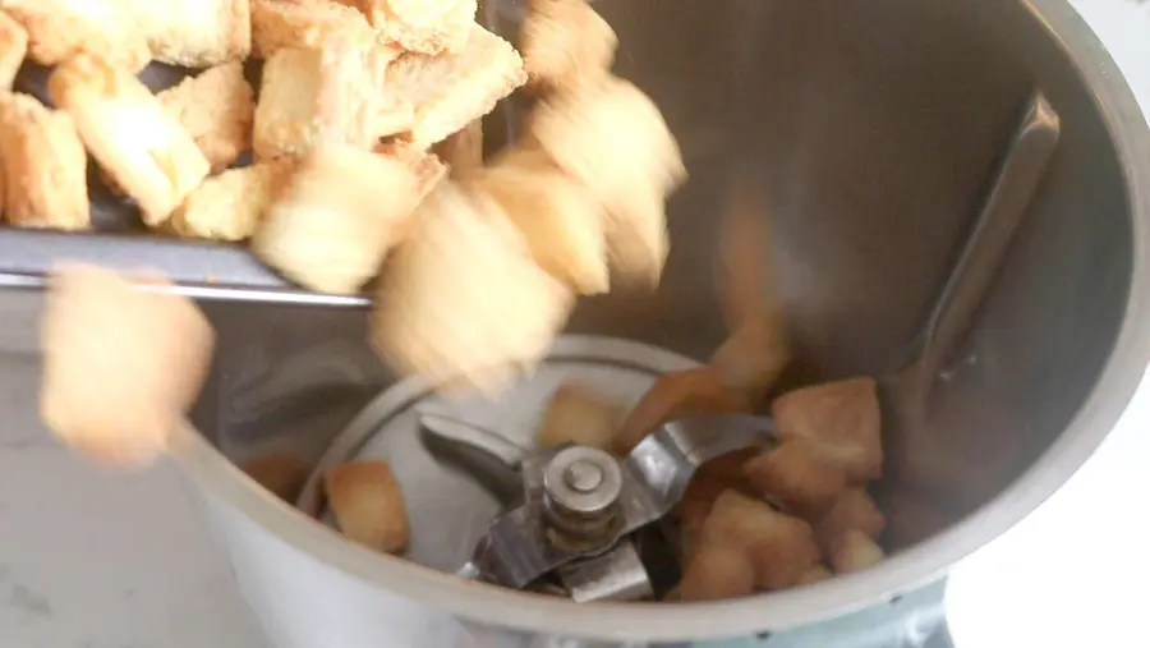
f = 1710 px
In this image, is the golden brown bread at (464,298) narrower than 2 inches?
yes
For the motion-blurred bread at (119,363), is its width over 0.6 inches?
yes
